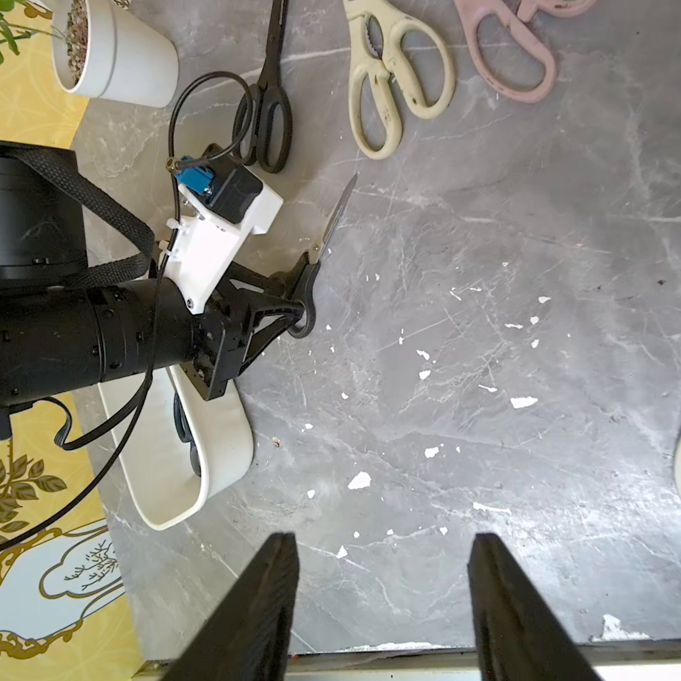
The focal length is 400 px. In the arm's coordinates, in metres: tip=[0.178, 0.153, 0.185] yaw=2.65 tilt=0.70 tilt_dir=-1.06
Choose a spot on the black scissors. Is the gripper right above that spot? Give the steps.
Black scissors: pixel (270, 91)
Going straight down, the gripper lands at: (550, 389)
Gap right in the image ≈ -0.237 m
Gap up in the image ≈ 0.213 m
Image right, in the arm's axes = (cos(yaw), sin(yaw)) = (cos(2.65), sin(2.65)) = (-0.882, 0.472)
Image up, in the arm's axes = (-sin(yaw), cos(yaw)) = (-0.472, -0.882)
Move = gap right × image right + gap up × image up = -0.237 × (-0.882, 0.472) + 0.213 × (-0.472, -0.882) = (0.108, -0.300) m
Goal = tip + move = (0.178, 0.153) + (0.108, -0.300) = (0.286, -0.147) m
Distance to move = √(0.108² + (-0.300)²) = 0.319 m
Lined up (within 0.02 m)? 0.319 ≥ 0.02, so no
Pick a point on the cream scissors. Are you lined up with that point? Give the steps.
Cream scissors: pixel (365, 4)
Going straight down, the gripper lands at: (550, 389)
Gap right in the image ≈ -0.135 m
Gap up in the image ≈ 0.245 m
Image right, in the arm's axes = (cos(yaw), sin(yaw)) = (cos(2.65), sin(2.65)) = (-0.882, 0.472)
Image up, in the arm's axes = (-sin(yaw), cos(yaw)) = (-0.472, -0.882)
Move = gap right × image right + gap up × image up = -0.135 × (-0.882, 0.472) + 0.245 × (-0.472, -0.882) = (0.003, -0.280) m
Goal = tip + move = (0.178, 0.153) + (0.003, -0.280) = (0.181, -0.127) m
Distance to move = √(0.003² + (-0.280)²) = 0.280 m
Lined up (within 0.02 m)? 0.280 ≥ 0.02, so no
